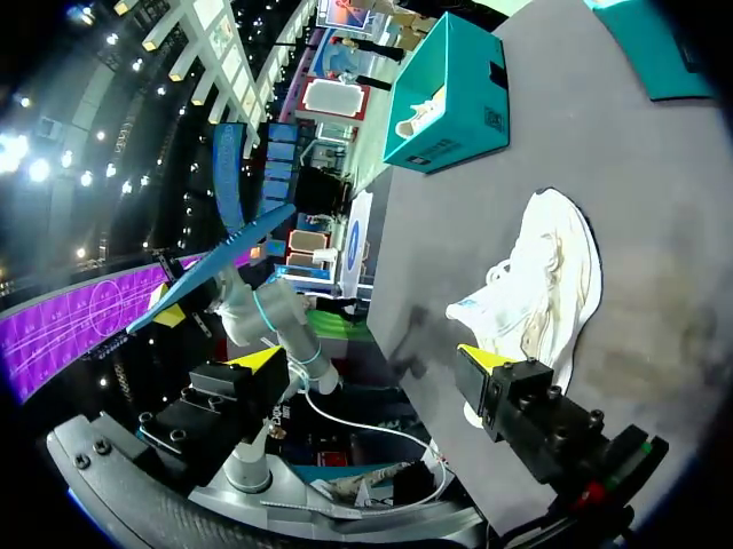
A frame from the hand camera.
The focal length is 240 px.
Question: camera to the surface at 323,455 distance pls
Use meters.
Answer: 3.57 meters

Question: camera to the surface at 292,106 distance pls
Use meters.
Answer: 6.52 meters

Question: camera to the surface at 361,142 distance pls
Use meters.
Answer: 6.44 meters

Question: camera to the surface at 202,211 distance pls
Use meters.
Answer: 5.73 meters

